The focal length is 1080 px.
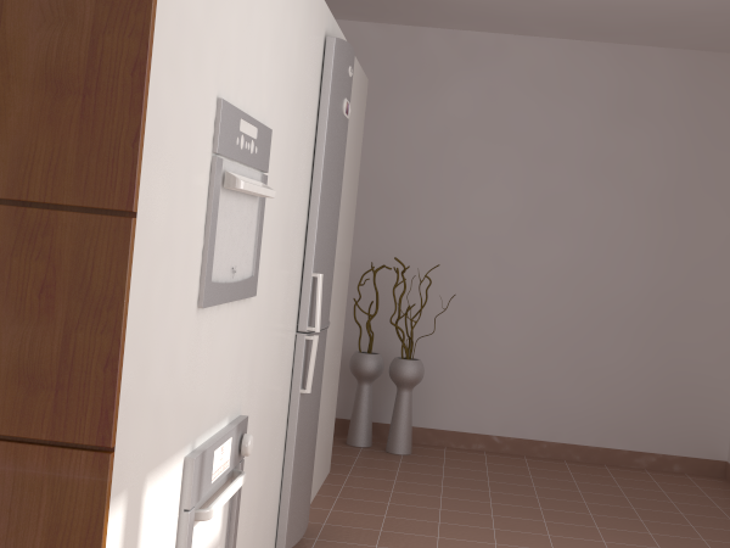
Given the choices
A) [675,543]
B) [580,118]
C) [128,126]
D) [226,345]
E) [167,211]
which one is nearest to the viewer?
[128,126]

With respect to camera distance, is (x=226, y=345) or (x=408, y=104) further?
(x=408, y=104)

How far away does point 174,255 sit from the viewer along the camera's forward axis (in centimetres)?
211

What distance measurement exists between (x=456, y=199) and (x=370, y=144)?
617 millimetres

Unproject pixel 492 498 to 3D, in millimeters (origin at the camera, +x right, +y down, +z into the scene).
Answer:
(620, 1093, 5254)

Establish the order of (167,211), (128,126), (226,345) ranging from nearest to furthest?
(128,126) < (167,211) < (226,345)

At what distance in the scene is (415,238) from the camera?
649 cm

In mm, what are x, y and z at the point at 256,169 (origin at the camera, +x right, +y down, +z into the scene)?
(-284, -272, 2823)

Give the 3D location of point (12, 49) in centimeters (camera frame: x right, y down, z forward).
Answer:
(-59, -38, 183)

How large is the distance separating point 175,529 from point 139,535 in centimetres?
29

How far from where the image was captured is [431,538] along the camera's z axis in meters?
4.43

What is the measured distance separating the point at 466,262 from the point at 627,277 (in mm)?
957

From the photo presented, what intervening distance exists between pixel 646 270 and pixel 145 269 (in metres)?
4.91

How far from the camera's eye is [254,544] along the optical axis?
3415 mm

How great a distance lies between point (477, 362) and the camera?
21.3ft

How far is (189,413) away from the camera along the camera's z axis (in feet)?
7.75

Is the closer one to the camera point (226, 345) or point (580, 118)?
point (226, 345)

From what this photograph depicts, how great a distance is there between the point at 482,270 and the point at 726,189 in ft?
4.98

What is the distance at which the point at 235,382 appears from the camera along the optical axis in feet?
9.31

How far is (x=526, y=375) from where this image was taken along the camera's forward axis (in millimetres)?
6455

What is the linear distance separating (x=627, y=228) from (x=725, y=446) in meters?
1.42

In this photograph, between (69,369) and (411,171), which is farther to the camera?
(411,171)

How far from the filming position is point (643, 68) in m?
6.35
